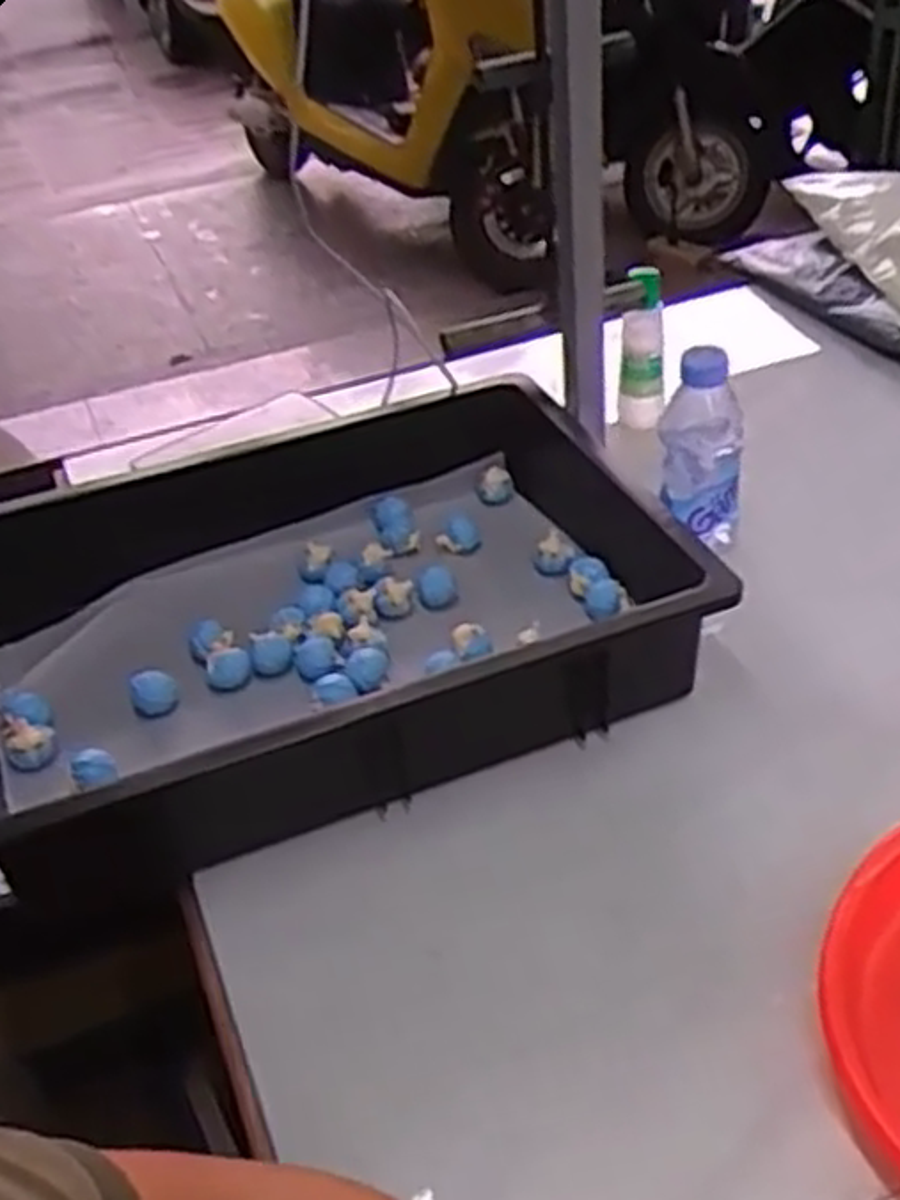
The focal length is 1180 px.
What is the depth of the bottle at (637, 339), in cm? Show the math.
Endpoints: (641, 266), (641, 430)
Real span ≈ 13.5 cm
Span in pixels = 430 - 266 = 164 px
Depth = focal length × real span / span in pixels = 1180 × 13.5 / 164 = 97.1 cm
